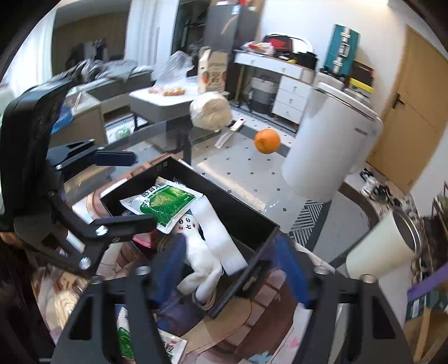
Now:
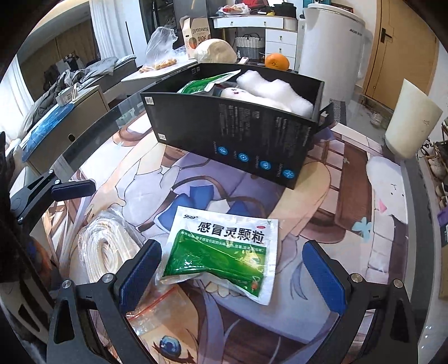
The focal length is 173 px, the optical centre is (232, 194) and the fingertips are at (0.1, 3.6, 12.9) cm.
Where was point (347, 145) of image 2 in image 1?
[285, 282]
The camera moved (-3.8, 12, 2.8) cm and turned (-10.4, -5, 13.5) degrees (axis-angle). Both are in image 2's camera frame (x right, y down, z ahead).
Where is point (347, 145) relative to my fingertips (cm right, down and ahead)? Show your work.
Same point in image 1: (285, 282)
Lens distortion: too large to triangulate
Estimated depth ≈ 19.1 cm
Right of the camera ≈ 15.7 cm
Down from the camera ≈ -6.7 cm
From the fingertips = (right, down, depth) − fingertips = (15.7, -6.7, 19.1) − (0.1, 3.6, 12.9) = (15.6, -10.3, 6.2) cm
Is that point where the fingertips would close? no
